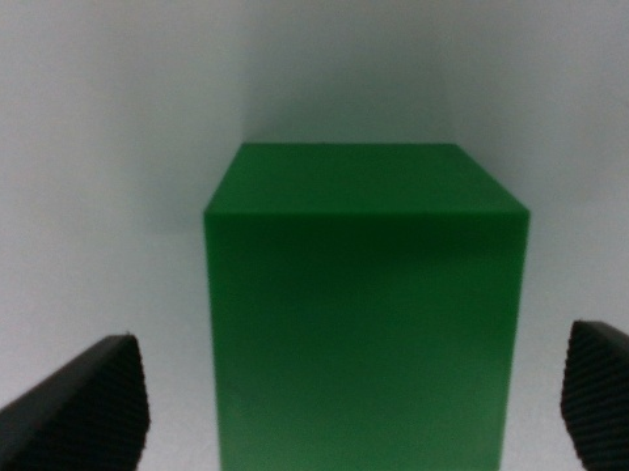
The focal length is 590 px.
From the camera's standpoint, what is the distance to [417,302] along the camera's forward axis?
0.400 ft

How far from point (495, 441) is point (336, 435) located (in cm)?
3.8

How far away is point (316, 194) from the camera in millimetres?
124

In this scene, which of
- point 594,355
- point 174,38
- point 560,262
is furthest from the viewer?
point 560,262

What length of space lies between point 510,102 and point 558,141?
1.8 centimetres

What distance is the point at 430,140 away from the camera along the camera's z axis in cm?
16.3

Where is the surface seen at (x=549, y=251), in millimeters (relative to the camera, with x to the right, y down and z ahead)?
(69, 5, 174)

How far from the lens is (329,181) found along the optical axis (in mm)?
133

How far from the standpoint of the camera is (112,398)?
10.0cm

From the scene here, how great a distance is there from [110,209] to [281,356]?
72 millimetres

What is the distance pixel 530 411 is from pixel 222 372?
0.375 feet

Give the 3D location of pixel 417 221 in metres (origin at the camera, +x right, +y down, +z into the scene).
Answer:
(0.020, -0.003, 0.116)

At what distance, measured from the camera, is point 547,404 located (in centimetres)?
19.0

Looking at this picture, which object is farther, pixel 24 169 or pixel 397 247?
pixel 24 169

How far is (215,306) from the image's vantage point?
120 millimetres

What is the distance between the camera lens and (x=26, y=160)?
161 mm

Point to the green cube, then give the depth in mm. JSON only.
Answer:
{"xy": [367, 327], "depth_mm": 123}

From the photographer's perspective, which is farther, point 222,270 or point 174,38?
point 174,38
